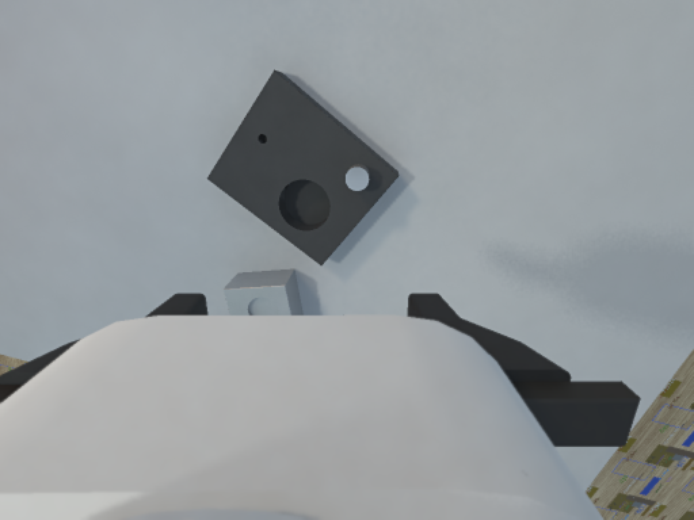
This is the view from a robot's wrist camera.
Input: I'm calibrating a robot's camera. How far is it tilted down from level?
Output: 67°
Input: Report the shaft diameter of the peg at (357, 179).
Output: 1.7 cm
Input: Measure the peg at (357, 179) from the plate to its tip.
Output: 1.4 cm
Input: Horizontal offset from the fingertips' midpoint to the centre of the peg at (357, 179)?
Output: 1.1 cm
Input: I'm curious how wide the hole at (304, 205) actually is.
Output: 4.0 cm
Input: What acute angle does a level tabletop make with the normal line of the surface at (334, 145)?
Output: 90°
